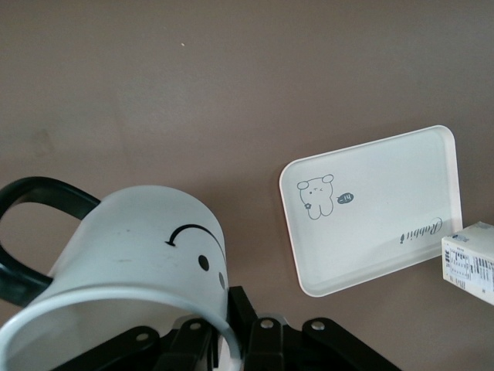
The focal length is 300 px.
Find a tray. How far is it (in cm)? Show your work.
Pixel: (370, 212)
Edge pixels: (360, 145), (392, 272)
Apparent span = sqrt((392 - 360)^2 + (272 - 145)^2) = 131 px
Actual span ≈ 22.0 cm
Depth = focal length * actual span / apparent span = 300 * 22.0 / 131 = 50.4 cm
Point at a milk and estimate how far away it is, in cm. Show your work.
Pixel: (472, 260)
Edge pixels: (467, 226), (467, 292)
Apparent span = 292 - 226 = 66 px
Actual span ≈ 10.4 cm
Depth = focal length * actual span / apparent span = 300 * 10.4 / 66 = 47.3 cm
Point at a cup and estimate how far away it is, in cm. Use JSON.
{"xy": [131, 267], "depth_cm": 10.9}
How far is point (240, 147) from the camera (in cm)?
42.0
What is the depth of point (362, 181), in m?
0.467
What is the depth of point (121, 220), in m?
0.135
